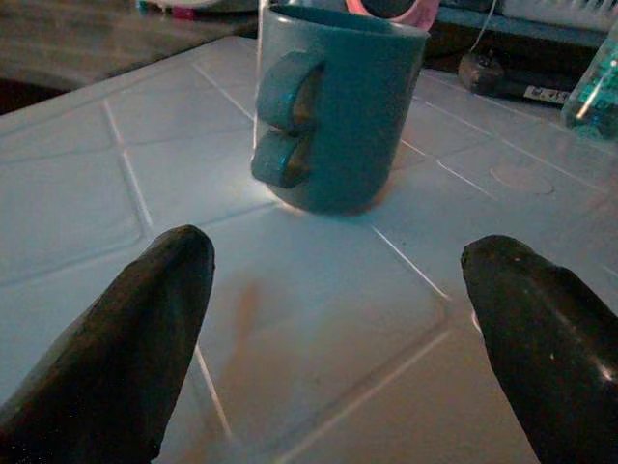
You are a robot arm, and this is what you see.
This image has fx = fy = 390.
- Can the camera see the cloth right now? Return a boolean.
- False
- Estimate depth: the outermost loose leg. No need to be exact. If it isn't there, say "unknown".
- unknown
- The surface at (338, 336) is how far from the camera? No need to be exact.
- Around 13 centimetres.
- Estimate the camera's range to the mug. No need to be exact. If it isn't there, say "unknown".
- Around 15 centimetres.
